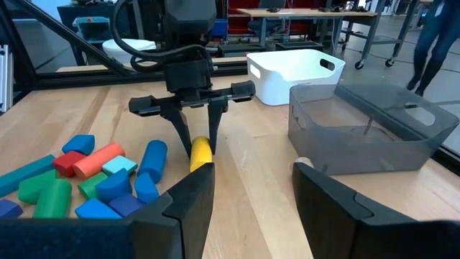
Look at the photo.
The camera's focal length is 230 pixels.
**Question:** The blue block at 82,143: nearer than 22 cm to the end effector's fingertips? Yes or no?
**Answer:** No

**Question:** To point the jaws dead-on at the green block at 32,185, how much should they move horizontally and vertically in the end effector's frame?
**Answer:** Left: 25.1 cm, down: 10.5 cm

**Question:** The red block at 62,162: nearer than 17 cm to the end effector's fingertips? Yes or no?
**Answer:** No

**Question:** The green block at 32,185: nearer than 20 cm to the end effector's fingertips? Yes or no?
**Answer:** No

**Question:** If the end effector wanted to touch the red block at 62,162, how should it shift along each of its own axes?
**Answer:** Left: 23.9 cm, down: 9.5 cm, forward: 18.1 cm

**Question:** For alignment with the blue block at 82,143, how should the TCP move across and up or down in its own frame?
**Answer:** Left: 23.7 cm, down: 8.6 cm

